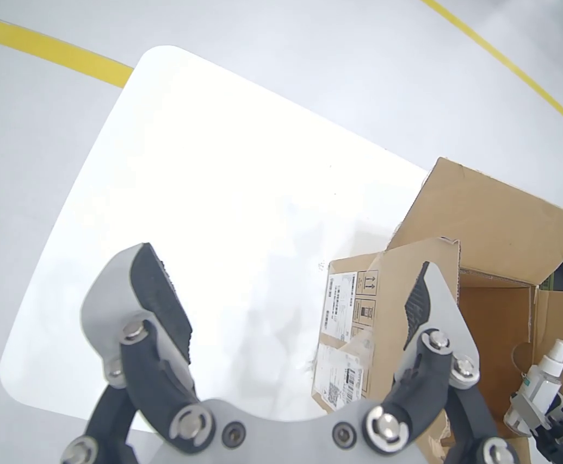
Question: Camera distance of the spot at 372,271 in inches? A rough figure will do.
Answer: 13 in

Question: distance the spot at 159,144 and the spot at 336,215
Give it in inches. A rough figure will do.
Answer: 13 in

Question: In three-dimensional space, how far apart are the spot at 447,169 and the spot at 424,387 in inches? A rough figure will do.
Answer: 11 in

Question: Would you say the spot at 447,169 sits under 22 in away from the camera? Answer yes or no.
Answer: yes

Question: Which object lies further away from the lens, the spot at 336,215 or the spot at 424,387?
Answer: the spot at 336,215

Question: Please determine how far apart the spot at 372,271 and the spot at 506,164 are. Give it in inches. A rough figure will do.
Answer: 78 in

